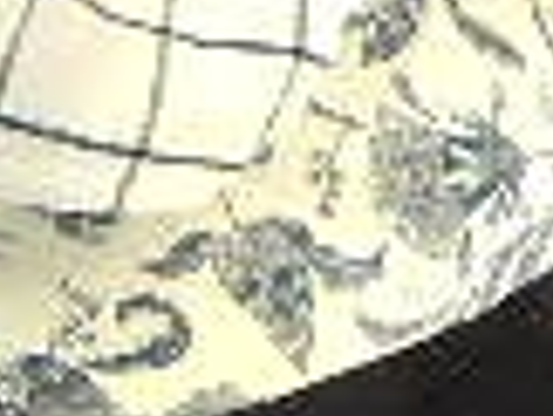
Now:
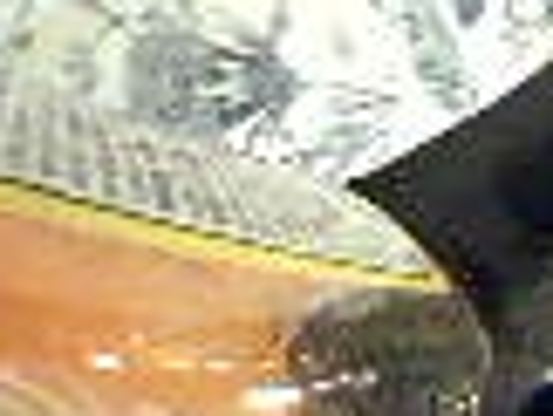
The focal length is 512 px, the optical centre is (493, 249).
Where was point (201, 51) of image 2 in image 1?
[435, 141]
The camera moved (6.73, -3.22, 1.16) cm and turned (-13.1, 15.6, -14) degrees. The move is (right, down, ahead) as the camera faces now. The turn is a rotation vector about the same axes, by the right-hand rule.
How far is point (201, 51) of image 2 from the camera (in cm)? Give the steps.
In image 1: (435, 141)
Lens distortion: too large to triangulate
Depth by eye ~ 22.5 cm
